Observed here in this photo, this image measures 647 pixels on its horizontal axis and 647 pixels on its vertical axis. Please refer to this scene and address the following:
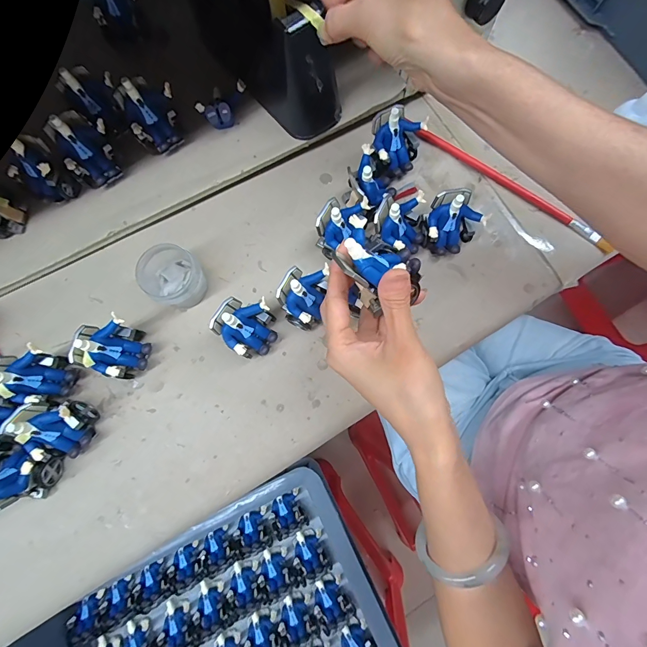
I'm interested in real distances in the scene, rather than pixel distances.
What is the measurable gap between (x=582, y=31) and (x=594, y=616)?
22.57 inches

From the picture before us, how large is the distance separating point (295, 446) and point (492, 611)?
0.195m

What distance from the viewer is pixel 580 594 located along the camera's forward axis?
18.4 centimetres

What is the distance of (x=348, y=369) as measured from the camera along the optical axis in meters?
0.236

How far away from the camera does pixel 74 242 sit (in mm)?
365

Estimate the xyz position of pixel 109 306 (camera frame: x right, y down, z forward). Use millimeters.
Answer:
(-218, -17, 365)

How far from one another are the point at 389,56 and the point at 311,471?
0.412 metres

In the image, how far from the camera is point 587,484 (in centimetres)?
23.5

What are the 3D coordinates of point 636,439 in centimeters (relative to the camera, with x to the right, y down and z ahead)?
(20.3, 7.6, 23.4)

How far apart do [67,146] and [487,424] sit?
1.672 ft

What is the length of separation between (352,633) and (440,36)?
26.01 inches

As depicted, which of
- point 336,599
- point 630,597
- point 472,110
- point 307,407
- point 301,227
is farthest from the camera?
point 336,599

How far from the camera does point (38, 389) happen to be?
1.054 feet

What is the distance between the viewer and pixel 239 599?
491 mm

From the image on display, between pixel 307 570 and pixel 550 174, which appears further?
pixel 307 570

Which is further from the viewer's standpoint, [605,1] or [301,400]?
[605,1]

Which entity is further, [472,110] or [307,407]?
[307,407]

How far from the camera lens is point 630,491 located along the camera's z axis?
0.207m

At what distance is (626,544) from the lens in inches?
7.13

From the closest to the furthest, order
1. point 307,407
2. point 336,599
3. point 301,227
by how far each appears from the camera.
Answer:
point 307,407 < point 301,227 < point 336,599

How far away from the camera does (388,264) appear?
250 millimetres

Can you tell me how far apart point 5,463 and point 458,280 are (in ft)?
1.494

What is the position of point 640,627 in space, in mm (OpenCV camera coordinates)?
(137, 132, 156)
